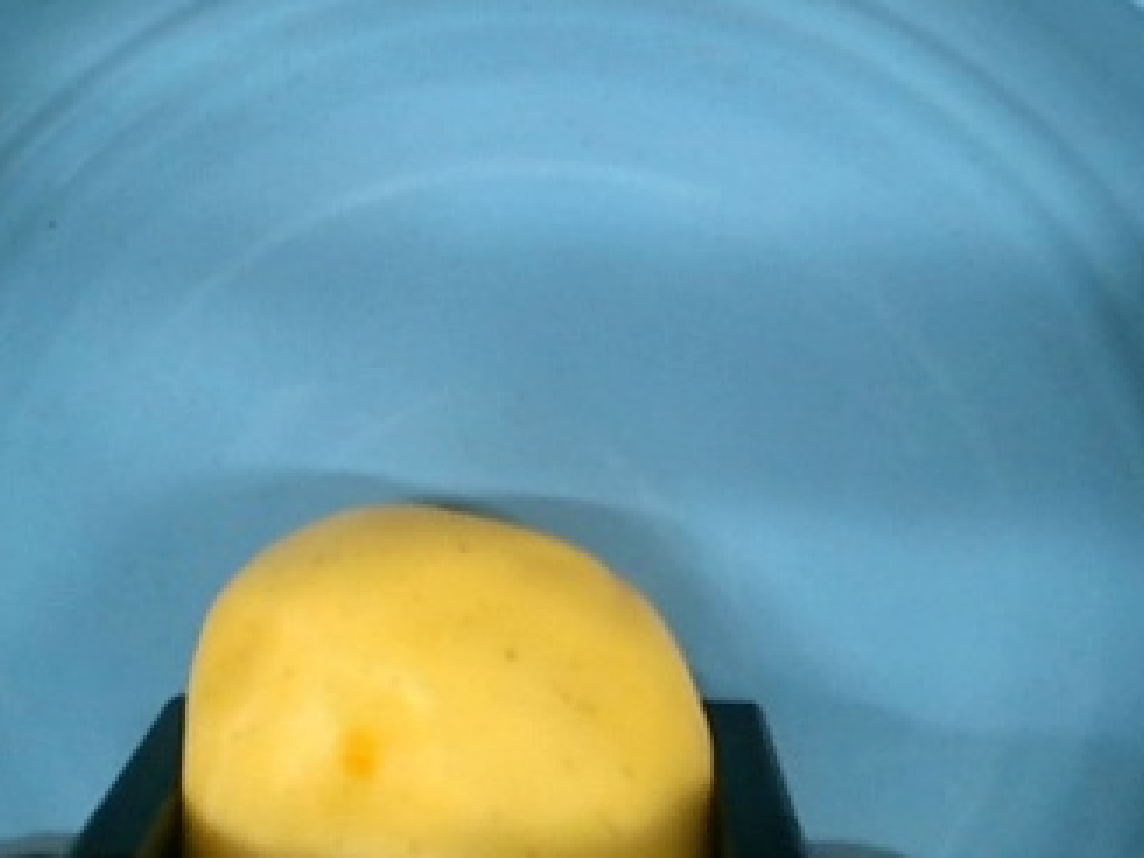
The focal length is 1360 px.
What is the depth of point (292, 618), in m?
0.136
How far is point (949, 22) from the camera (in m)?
0.139
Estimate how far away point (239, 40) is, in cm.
14.7
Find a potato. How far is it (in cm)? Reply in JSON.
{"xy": [449, 761], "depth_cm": 12.6}
